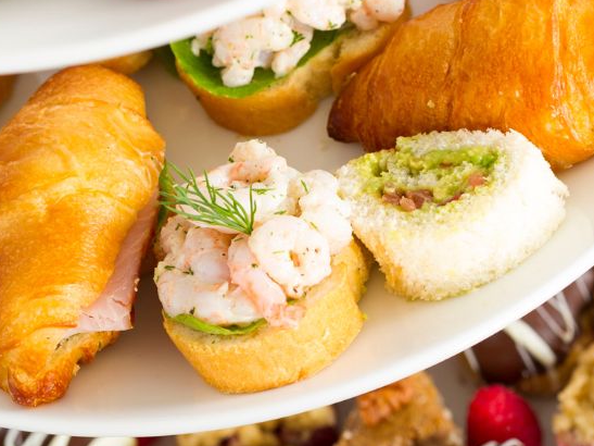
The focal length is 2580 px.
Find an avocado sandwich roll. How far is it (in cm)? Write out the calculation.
Location: (452, 208)
Edges: (350, 221), (564, 195)
Apparent span = sqrt((564 - 350)^2 + (221 - 195)^2) = 216 px
Physical span ≈ 4.5 cm
Depth = focal length * physical span / apparent span = 2580 * 4.5 / 216 = 53.8 cm
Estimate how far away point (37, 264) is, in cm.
54.2
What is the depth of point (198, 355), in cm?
53.4
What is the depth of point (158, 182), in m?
0.568
